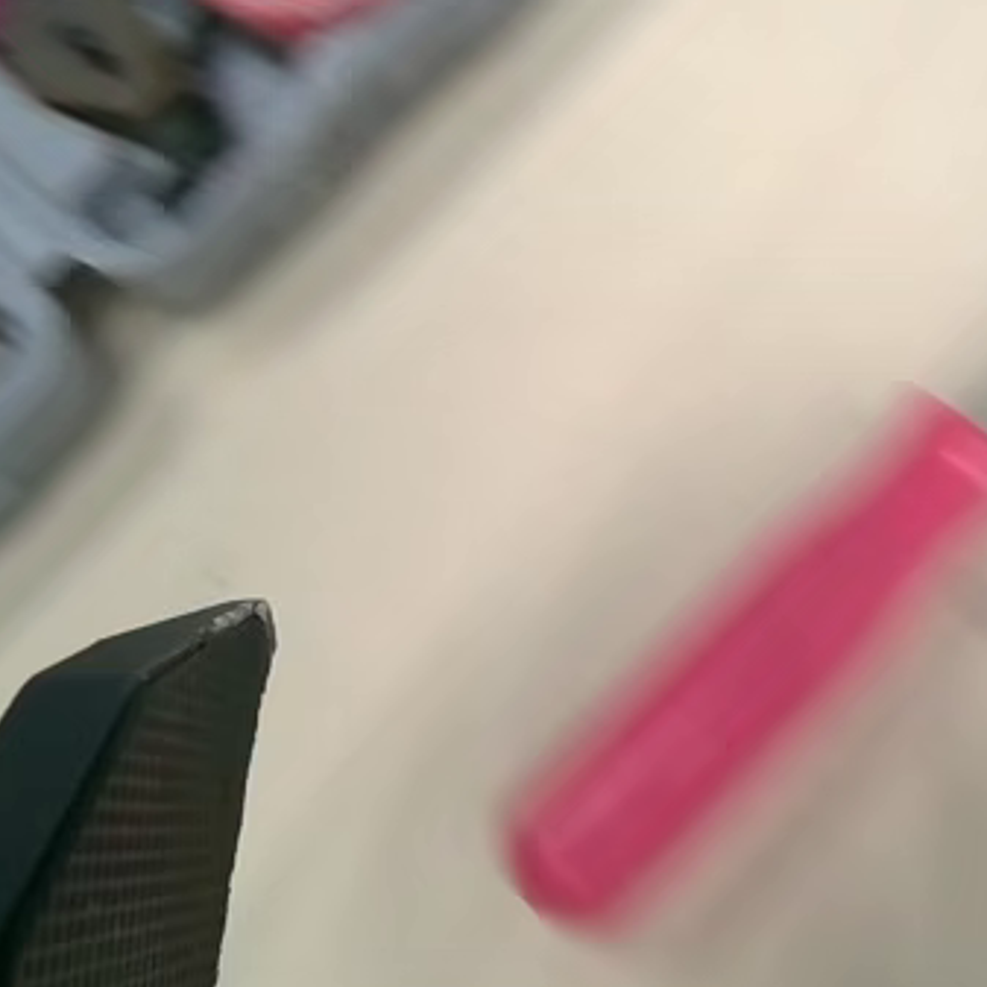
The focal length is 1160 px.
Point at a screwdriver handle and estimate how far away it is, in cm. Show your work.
Pixel: (686, 739)
Endpoints: (709, 614), (806, 711)
Apparent size = sqrt((806 - 709)**2 + (711 - 614)**2) = 137 px
Physical size ~ 1.8 cm
Distance from the camera = focal length * physical size / apparent size = 1160 * 1.8 / 137 = 15.2 cm
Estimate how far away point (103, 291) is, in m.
0.22
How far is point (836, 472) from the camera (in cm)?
17.0
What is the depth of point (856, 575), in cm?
14.8
